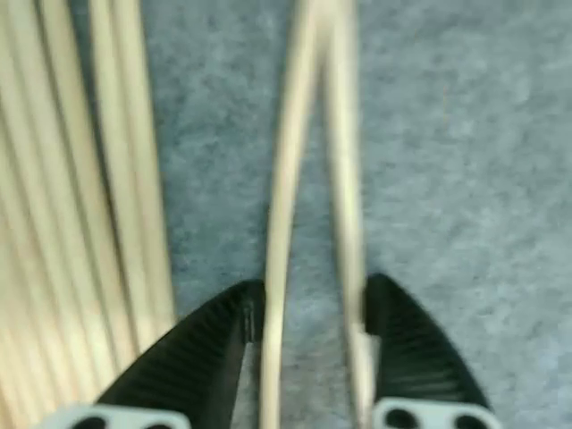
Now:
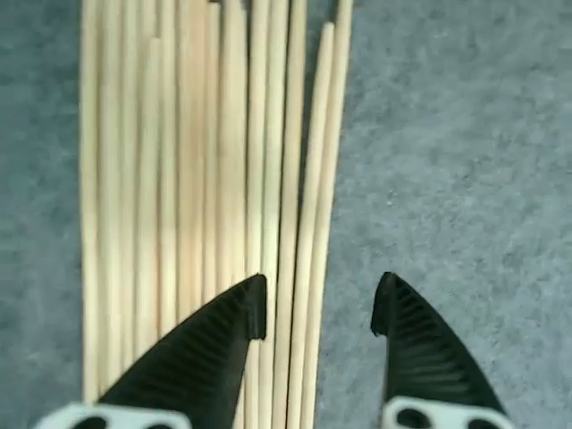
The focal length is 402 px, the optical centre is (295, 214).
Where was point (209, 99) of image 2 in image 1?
out of view
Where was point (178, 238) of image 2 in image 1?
out of view
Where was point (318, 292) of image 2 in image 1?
hidden
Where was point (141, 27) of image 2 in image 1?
out of view
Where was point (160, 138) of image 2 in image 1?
out of view
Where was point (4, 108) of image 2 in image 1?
out of view
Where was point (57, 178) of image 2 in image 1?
out of view
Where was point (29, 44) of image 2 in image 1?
out of view
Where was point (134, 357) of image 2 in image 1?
out of view
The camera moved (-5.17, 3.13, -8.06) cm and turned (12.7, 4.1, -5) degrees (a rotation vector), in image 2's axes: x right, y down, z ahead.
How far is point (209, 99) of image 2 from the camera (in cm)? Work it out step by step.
In image 1: out of view, so can't triangulate
Depth by eye ~ 14.4 cm
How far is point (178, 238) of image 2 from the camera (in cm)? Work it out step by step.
In image 1: out of view, so can't triangulate
Depth by eye ~ 15.2 cm
